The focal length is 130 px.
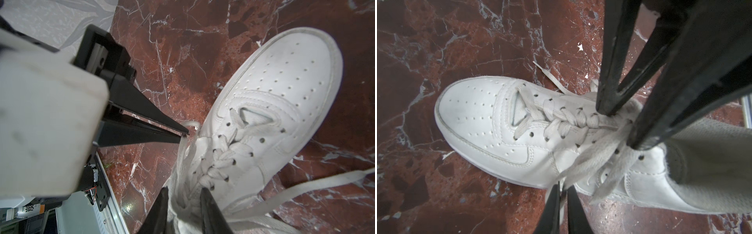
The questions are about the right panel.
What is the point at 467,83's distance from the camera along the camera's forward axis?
0.400 ft

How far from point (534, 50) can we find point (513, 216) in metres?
0.207

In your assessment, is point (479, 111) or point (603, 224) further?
point (603, 224)

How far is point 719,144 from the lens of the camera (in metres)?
0.109

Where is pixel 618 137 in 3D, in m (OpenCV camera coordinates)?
(0.031, 0.011, 0.076)

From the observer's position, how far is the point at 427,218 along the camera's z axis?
13.4 centimetres

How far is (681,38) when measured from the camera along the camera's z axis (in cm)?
3.7

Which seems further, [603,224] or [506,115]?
[603,224]

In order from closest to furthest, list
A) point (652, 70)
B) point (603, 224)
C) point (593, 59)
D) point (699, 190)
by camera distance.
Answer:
point (652, 70)
point (699, 190)
point (603, 224)
point (593, 59)

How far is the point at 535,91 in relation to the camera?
0.368 feet

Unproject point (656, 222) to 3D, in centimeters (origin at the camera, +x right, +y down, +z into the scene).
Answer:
(11.7, 12.5, 16.8)

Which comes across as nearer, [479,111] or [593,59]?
[479,111]

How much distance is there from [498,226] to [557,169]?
0.100m

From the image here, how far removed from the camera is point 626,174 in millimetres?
87

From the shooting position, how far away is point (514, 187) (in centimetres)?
15.3

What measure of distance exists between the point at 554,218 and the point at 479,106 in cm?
9.9

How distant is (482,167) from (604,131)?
0.120m

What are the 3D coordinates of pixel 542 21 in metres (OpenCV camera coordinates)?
(-0.037, -0.149, 0.218)

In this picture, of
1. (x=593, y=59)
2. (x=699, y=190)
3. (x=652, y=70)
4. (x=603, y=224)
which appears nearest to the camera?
(x=652, y=70)

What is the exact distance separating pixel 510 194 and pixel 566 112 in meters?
0.121

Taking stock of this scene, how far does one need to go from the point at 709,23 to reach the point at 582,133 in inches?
2.81

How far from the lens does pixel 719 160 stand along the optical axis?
0.379 feet

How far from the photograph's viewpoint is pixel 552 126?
3.97 inches
